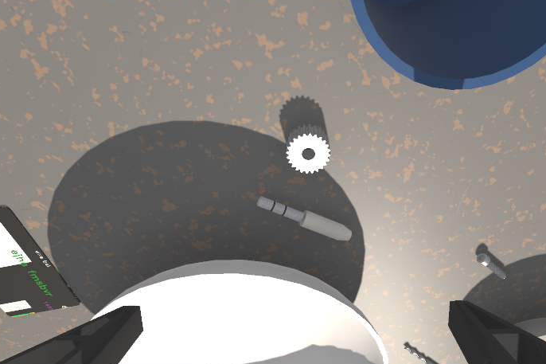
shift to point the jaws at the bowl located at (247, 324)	49 millimeters to the left / 101 millimeters down.
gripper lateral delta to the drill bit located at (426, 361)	96 millimeters to the right.
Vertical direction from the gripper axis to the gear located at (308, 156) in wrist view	Up.
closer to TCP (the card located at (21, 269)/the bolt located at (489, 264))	The bolt.
